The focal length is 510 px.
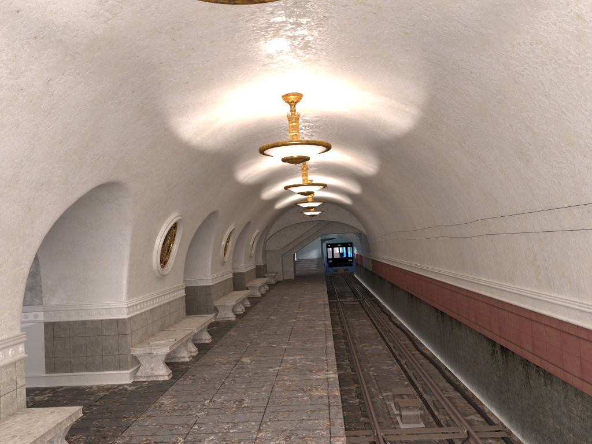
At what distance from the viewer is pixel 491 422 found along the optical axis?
792 centimetres

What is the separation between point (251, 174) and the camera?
40.1 ft

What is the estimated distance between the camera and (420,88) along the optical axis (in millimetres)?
5761

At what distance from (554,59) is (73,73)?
3.69 m

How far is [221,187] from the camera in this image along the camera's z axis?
442 inches

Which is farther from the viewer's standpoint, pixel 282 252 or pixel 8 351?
pixel 282 252

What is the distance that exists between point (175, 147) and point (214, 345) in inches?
186

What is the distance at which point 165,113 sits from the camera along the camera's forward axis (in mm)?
5989

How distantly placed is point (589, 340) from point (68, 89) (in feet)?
17.6

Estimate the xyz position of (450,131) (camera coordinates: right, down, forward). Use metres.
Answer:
(1.93, -1.13, 6.41)

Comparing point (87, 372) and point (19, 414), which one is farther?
point (87, 372)

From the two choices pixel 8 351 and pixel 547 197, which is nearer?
pixel 8 351

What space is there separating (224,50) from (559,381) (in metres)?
5.29

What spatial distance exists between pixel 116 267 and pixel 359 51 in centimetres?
485

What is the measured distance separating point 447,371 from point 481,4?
9219 millimetres

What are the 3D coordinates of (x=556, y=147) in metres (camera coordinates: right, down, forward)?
(2.33, -0.67, 4.60)

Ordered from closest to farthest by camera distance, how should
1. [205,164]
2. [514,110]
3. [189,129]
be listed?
[514,110], [189,129], [205,164]

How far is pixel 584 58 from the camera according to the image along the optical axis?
11.4 feet

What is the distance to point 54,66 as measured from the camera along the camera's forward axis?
3.91 metres

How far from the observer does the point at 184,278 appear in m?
13.8

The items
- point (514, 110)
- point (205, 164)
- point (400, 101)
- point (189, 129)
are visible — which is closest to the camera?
point (514, 110)

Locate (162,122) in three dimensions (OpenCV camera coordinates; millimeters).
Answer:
(-1604, -1194, 6172)

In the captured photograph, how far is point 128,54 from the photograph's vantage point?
4399 mm
